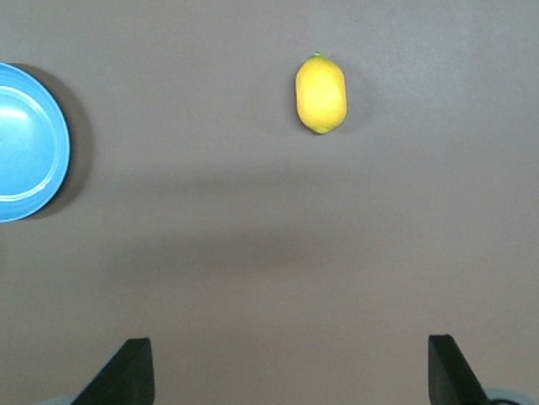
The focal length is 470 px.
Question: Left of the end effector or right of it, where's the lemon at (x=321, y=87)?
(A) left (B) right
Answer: B

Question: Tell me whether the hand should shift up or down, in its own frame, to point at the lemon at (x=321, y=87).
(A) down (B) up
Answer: B

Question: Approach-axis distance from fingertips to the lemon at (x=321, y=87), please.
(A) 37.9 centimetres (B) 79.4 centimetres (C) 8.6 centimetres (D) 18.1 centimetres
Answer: A

